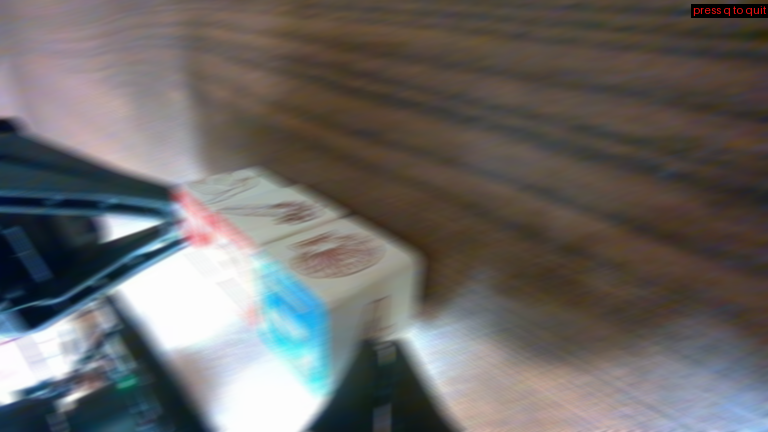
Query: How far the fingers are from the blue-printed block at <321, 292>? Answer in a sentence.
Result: The blue-printed block at <321, 292> is located 2.4 centimetres from the end effector's fingertips.
